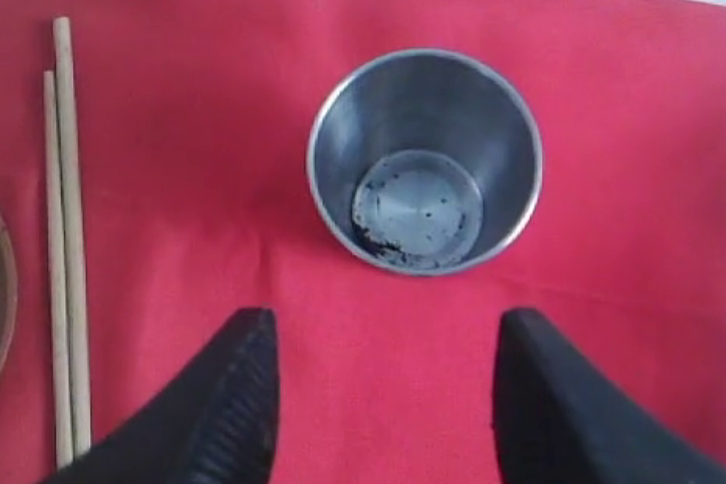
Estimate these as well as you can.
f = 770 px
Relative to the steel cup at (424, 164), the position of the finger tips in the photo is lower.
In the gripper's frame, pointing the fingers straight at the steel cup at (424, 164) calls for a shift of 1.9 cm right and 4.8 cm down.
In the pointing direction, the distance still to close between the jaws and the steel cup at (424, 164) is 20.7 cm.
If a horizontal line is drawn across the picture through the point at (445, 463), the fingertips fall above it.
